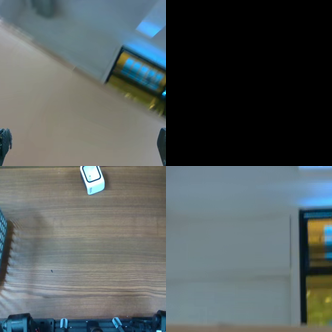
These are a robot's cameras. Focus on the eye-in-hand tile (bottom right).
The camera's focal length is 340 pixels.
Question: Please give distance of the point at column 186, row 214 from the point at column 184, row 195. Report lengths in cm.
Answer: 27 centimetres

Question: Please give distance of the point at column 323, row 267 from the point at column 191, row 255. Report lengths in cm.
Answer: 110 centimetres

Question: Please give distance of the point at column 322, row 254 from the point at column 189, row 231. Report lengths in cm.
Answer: 115 centimetres

